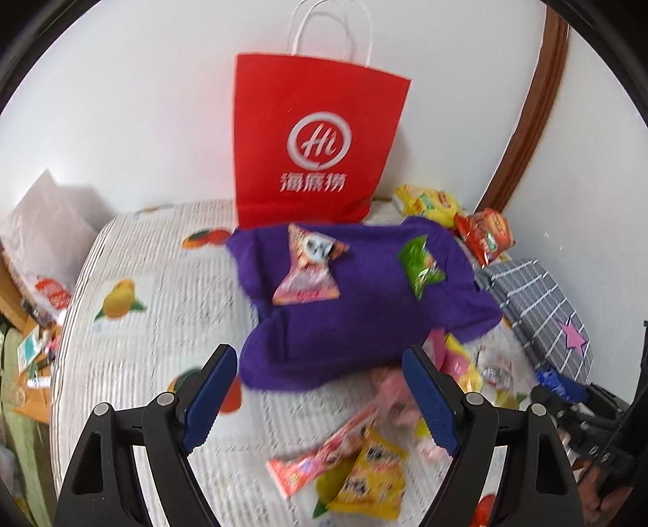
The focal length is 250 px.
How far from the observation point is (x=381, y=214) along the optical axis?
19.20 inches

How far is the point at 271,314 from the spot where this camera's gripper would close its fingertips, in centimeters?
13.2

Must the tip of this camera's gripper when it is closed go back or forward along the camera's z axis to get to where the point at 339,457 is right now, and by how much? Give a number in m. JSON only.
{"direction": "forward", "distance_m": 0.045}

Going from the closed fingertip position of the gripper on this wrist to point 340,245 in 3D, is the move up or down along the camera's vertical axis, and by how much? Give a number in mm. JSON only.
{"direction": "up", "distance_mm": 79}

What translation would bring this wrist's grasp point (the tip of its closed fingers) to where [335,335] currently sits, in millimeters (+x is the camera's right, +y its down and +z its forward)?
(18, 27, 149)

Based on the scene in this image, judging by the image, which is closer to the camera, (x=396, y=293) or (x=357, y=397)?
(x=357, y=397)

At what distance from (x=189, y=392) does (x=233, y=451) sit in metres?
0.161

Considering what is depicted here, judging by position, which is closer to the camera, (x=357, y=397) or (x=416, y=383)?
(x=416, y=383)

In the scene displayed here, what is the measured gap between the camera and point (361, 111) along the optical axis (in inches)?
10.56

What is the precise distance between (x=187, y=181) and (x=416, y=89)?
1.527 feet

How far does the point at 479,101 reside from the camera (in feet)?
1.209

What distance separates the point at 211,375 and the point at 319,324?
20.6 cm

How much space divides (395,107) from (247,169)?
0.730 ft

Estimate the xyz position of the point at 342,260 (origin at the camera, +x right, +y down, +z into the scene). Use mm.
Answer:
(33, -31, 364)

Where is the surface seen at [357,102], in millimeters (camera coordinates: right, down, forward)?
(48, -229, 257)

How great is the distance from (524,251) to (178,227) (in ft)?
2.822

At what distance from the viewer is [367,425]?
191mm

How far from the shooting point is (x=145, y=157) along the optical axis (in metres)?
0.316

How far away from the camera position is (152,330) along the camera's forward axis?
0.792 ft

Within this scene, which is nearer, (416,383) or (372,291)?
(416,383)

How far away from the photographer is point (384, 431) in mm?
214

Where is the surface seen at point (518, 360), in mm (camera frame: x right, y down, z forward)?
(314, 126, 287)

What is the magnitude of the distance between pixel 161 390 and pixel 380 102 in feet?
1.414

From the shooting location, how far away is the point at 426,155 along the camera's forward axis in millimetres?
473

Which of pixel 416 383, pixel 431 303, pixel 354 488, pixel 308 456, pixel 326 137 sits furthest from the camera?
pixel 431 303

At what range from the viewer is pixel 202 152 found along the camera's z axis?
35.4 cm

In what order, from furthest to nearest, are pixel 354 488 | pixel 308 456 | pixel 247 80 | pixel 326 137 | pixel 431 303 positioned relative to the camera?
pixel 431 303 > pixel 326 137 > pixel 247 80 > pixel 308 456 > pixel 354 488
